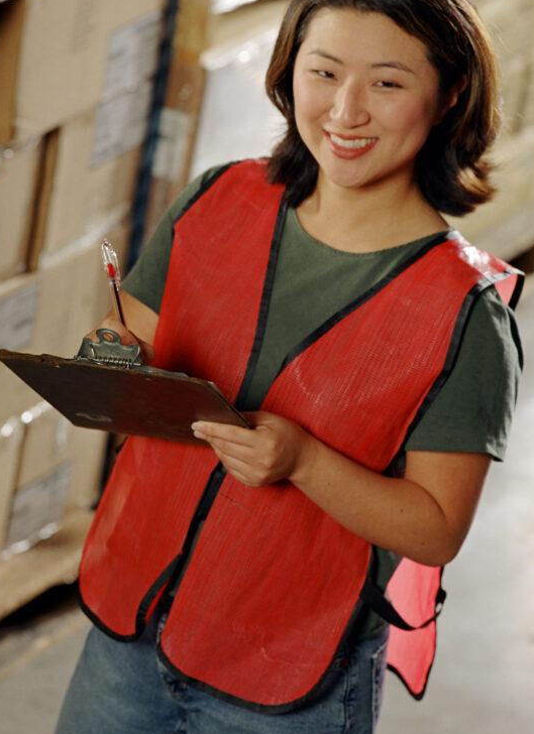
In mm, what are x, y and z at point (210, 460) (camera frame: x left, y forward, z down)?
(74, 2057, 122)

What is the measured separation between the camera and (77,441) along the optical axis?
3.92m

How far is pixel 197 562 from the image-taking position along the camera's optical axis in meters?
2.06

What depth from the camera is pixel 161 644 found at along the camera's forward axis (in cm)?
209

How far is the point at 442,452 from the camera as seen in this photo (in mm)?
1916

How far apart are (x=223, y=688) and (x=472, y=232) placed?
3.95 meters

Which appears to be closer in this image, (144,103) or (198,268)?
(198,268)

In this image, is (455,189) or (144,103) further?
(144,103)

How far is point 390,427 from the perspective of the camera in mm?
1960

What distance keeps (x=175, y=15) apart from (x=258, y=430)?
207 centimetres

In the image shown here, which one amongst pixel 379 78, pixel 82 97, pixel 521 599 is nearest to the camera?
pixel 379 78

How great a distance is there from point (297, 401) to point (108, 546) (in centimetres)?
37

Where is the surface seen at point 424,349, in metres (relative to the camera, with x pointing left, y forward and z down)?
(-0.19, 1.91, -0.02)

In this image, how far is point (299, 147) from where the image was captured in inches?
81.7

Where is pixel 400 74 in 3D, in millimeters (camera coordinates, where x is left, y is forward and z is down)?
(-159, 1882, -349)

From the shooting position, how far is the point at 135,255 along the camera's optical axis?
155 inches

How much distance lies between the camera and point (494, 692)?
12.9ft

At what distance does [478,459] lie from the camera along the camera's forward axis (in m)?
1.93

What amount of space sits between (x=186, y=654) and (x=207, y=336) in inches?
16.4

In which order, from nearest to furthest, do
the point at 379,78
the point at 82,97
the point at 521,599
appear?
the point at 379,78 < the point at 82,97 < the point at 521,599

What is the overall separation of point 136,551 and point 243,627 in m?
0.18

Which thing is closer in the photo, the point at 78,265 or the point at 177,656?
the point at 177,656

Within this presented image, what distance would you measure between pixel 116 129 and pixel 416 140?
1827 millimetres
